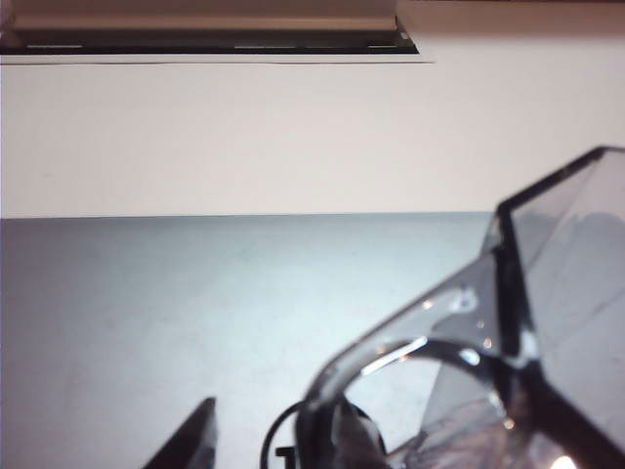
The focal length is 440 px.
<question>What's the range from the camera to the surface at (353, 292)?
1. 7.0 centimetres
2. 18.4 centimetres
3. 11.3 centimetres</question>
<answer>2. 18.4 centimetres</answer>
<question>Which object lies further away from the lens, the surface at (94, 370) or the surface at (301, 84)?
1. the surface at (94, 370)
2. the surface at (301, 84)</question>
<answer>2. the surface at (301, 84)</answer>
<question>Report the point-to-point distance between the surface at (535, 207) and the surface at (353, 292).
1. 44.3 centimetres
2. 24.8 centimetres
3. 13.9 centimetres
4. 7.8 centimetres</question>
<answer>3. 13.9 centimetres</answer>
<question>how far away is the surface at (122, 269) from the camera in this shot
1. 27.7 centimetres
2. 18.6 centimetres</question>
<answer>2. 18.6 centimetres</answer>
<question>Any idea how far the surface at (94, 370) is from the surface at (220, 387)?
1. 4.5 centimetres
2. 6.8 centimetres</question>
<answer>1. 4.5 centimetres</answer>
